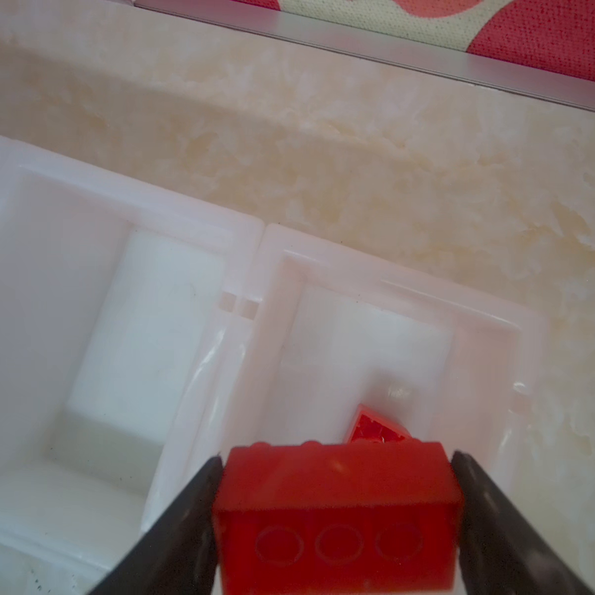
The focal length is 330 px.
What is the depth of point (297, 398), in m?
0.203
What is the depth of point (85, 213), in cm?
18.1
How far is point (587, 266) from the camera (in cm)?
21.2
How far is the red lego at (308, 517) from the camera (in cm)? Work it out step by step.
Real span ~ 5.9 cm
Edge pixels: (213, 521), (461, 513)
Apparent span = sqrt((461 - 213)**2 + (521 - 513)**2) = 248 px
Distance = focal length * real span / apparent span = 330 * 5.9 / 248 = 7.9 cm
